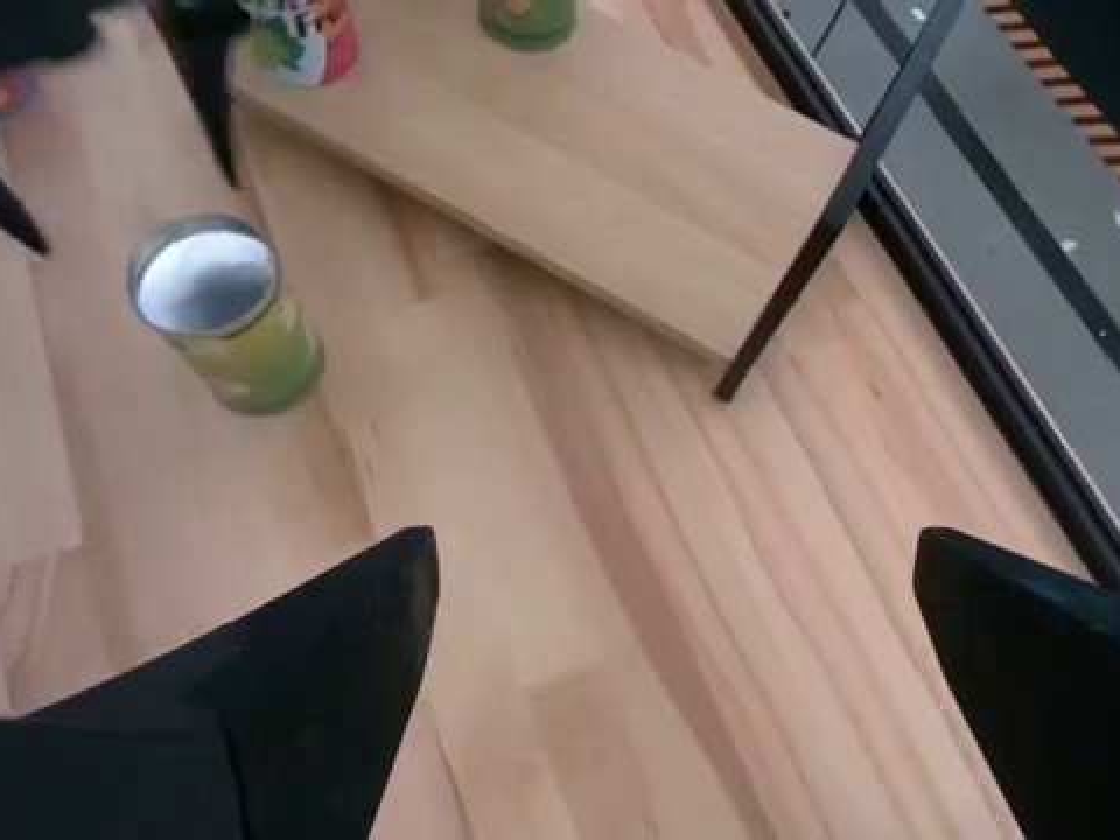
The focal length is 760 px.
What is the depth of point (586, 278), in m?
0.448
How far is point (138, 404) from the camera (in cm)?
43.3
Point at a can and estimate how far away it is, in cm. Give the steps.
Location: (211, 299)
Edge pixels: (158, 231), (309, 391)
Size in the image = √((309 - 158)² + (391 - 231)²) = 220 px
True size ≈ 10.9 cm
Depth = focal length × true size / size in the image = 760 × 10.9 / 220 = 37.7 cm
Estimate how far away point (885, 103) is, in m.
0.342
